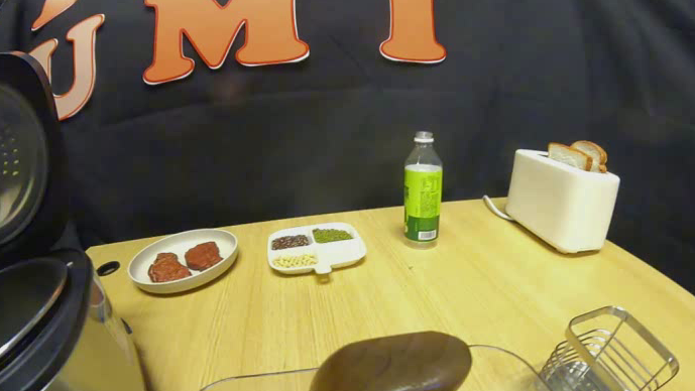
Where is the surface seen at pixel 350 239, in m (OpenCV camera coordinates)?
(0.006, 0.089, 0.575)

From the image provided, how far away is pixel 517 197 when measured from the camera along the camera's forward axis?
0.62 m

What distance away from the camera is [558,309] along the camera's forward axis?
1.111 ft

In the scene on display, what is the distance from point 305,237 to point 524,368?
44.6 centimetres

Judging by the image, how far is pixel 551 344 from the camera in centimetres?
27.9

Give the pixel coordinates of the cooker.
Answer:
(35, 376)

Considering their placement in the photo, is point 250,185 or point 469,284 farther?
point 250,185

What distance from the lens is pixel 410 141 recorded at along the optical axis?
30.78 inches

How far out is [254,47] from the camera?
0.62 m

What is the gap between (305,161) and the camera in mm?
751

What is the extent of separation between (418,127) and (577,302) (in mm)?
576

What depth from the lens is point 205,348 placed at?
12.43 inches

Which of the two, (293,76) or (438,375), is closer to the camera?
(438,375)

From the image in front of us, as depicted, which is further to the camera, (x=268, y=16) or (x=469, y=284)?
(x=268, y=16)

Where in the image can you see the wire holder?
(605, 371)

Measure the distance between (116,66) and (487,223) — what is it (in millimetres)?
955

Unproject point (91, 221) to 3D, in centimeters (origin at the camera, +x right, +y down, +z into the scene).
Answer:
(-71.2, 4.0, 68.5)

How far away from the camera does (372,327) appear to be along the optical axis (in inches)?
13.78

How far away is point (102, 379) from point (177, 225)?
2.141 ft
